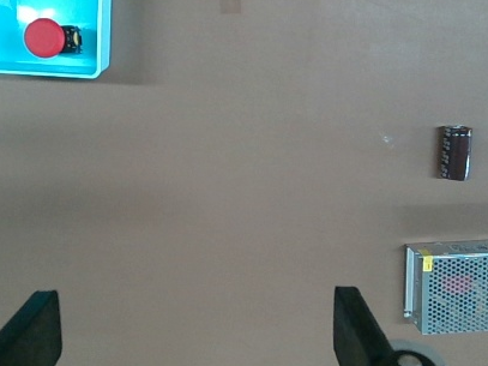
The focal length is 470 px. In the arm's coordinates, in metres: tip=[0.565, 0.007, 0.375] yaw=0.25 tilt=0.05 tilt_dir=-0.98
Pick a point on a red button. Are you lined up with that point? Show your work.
Red button: at (46, 35)
Spot straight below the gripper: (214, 131)
Gap right in the picture: about -0.159 m
Gap up in the picture: about 0.111 m
Picture right, in the arm's axes = (cos(yaw), sin(yaw)) = (cos(0.25), sin(0.25)) = (0.969, 0.247)
Picture up, in the arm's axes = (-sin(yaw), cos(yaw)) = (-0.247, 0.969)
Move = gap right * picture right + gap up * picture up = -0.159 * (0.969, 0.247) + 0.111 * (-0.247, 0.969) = (-0.181, 0.068) m
Target = tip + move = (0.565, 0.007) + (-0.181, 0.068) = (0.384, 0.075) m
Length of the move = sqrt((-0.181)^2 + 0.068^2) = 0.193 m
Lined up (within 0.02 m)? 0.193 >= 0.02, so no
